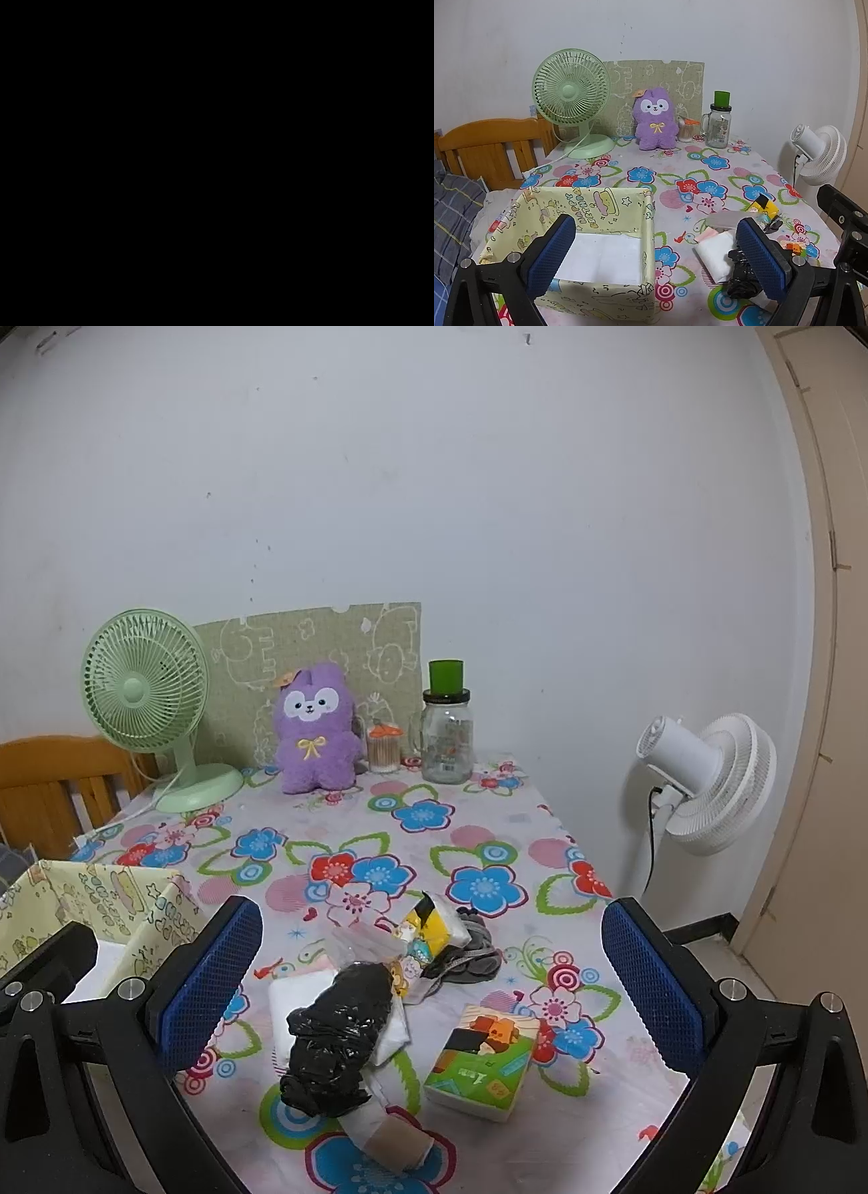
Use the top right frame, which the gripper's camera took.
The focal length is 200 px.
Q1. Tell me if the purple plush toy at (655,119) would slide into a 50 mm opening without touching the sides.
A1. No

Q2. What's the distance to the yellow cartoon-print box at (591,255) from the camera position? Answer in millimeters.
A2. About 263 mm

